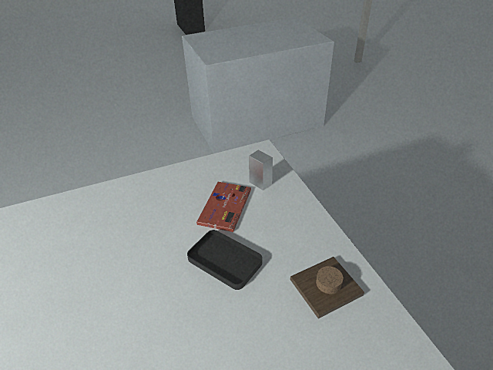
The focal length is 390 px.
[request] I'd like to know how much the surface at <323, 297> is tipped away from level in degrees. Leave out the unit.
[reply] 0
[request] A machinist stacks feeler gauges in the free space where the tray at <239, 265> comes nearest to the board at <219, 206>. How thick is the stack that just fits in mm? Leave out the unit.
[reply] 15
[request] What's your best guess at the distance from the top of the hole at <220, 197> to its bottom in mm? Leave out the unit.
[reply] 5
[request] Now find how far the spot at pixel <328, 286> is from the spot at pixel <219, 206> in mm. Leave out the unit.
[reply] 270
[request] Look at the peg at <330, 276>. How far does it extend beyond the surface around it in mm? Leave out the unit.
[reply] 18
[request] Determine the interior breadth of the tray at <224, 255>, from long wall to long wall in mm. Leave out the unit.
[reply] 73
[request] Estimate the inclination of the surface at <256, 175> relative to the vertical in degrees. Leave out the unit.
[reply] 0
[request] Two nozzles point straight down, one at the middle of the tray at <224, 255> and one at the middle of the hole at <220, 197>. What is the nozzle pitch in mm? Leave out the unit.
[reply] 154
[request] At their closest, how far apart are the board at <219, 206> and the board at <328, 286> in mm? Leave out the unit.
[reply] 145
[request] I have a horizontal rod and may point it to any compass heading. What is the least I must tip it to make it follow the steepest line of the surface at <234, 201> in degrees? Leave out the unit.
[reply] 1
